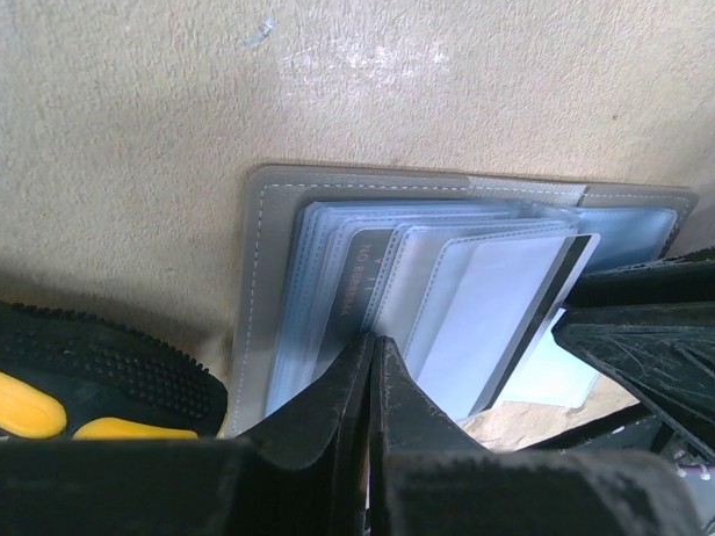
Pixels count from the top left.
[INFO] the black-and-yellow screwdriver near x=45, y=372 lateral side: Left.
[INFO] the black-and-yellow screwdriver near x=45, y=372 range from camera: 98 mm.
